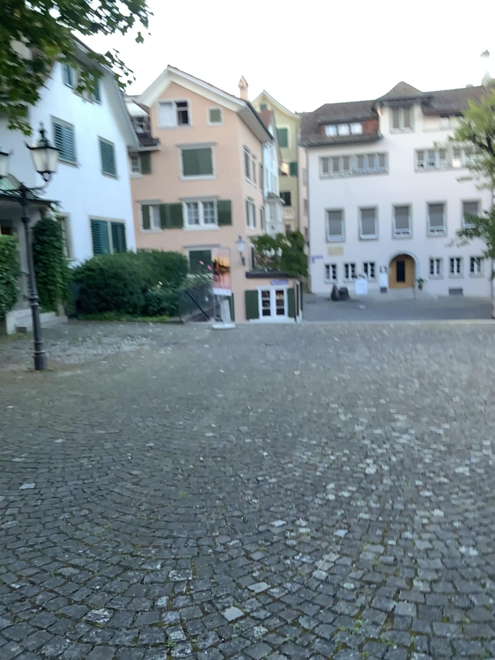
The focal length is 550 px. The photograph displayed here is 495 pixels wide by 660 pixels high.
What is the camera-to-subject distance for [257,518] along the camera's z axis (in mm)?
3178

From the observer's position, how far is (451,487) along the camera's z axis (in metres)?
3.58

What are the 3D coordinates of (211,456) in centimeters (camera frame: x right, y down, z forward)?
(-27, 105, 434)

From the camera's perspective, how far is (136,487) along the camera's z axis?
12.2 feet

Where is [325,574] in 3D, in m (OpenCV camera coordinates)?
(0.36, 1.15, 2.52)

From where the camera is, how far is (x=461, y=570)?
256 centimetres

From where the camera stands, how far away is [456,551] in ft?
8.95

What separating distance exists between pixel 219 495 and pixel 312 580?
1160 mm

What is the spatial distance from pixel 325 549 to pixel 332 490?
0.82 m

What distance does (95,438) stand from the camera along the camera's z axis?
16.0 ft

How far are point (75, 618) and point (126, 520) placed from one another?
3.09ft

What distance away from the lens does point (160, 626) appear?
7.21ft

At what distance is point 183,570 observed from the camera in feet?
8.60

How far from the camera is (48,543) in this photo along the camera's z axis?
292 centimetres

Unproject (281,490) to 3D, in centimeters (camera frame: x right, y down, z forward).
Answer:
(23, 109, 359)
